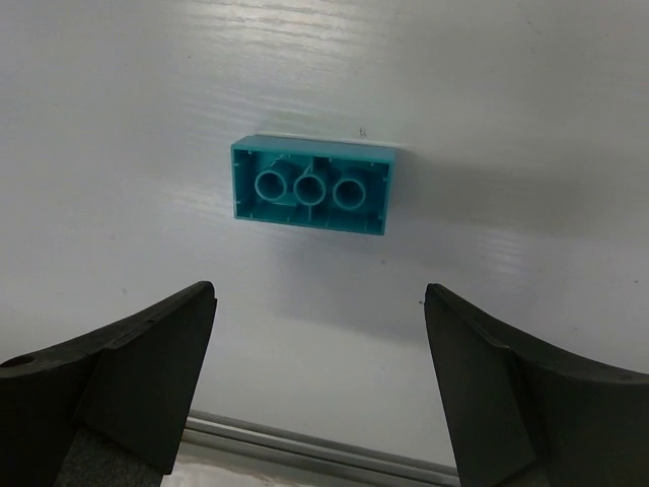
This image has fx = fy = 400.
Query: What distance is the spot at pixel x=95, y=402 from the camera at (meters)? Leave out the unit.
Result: 0.077
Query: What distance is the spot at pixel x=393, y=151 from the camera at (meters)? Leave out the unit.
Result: 0.165
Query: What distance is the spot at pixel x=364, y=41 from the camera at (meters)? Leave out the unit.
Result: 0.151
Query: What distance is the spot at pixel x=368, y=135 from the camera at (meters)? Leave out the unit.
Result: 0.167
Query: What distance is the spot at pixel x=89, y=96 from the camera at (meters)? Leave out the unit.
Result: 0.177
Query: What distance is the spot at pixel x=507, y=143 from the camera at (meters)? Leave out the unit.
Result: 0.160
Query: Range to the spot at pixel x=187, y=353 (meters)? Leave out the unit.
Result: 0.122
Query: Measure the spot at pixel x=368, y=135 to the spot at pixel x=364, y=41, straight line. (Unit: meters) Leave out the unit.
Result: 0.036
